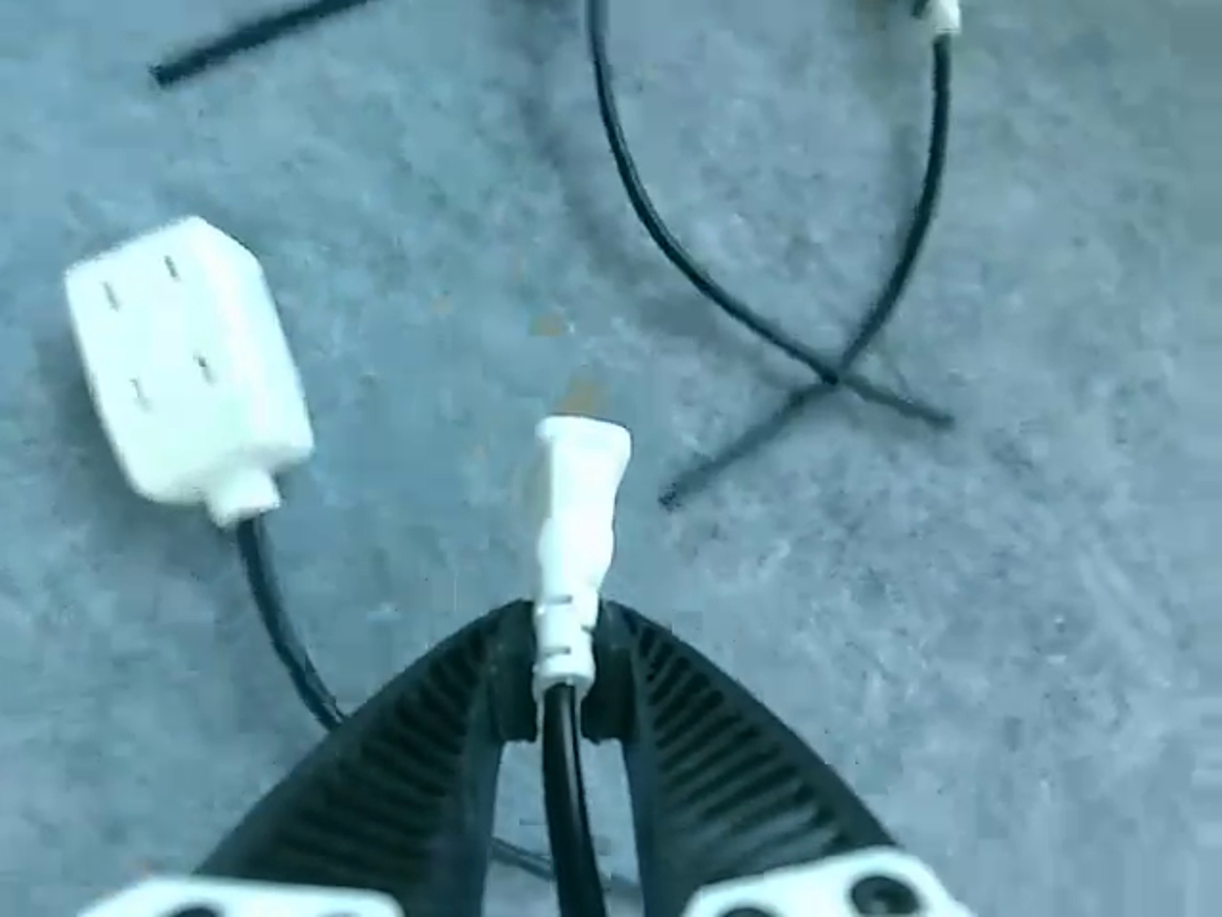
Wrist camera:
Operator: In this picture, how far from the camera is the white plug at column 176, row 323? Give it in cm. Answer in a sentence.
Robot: The distance from the camera to the white plug at column 176, row 323 is 15.4 centimeters.
